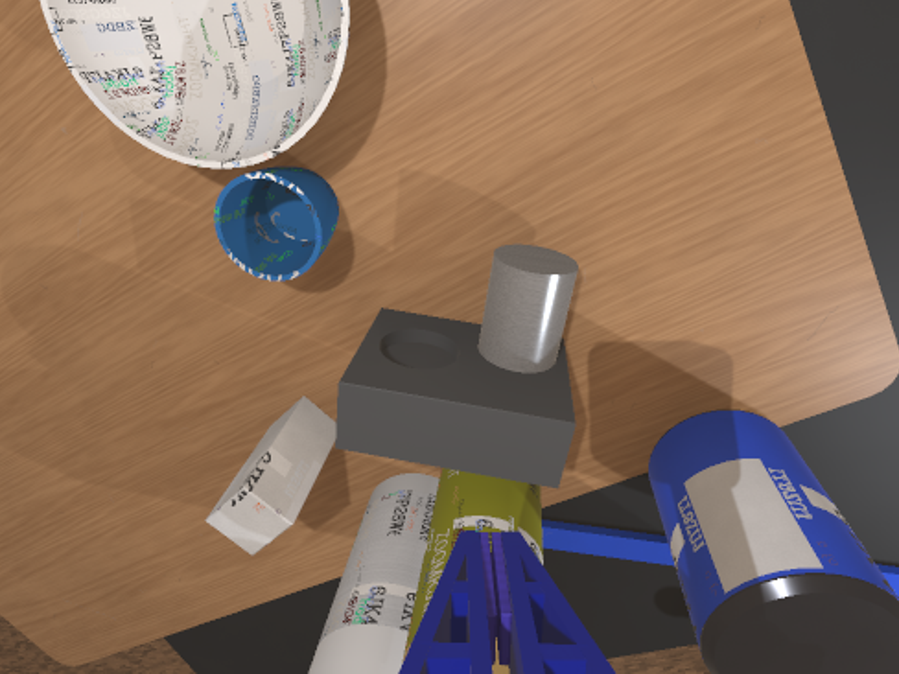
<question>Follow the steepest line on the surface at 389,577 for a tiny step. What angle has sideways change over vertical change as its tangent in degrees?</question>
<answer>0°</answer>
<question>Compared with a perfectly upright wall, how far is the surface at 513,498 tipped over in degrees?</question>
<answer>0°</answer>
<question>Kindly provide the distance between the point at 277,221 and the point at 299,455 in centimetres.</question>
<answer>11.9 centimeters</answer>
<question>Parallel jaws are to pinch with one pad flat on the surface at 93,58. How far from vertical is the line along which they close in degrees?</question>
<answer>65°</answer>
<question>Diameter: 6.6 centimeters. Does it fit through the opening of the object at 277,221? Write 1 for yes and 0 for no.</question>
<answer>0</answer>
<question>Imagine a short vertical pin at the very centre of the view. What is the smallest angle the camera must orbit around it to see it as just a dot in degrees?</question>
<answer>28°</answer>
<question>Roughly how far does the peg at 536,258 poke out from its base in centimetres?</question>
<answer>4.7 centimeters</answer>
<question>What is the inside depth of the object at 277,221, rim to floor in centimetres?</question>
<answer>3.7 centimeters</answer>
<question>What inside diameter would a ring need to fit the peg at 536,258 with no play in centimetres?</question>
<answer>3.7 centimeters</answer>
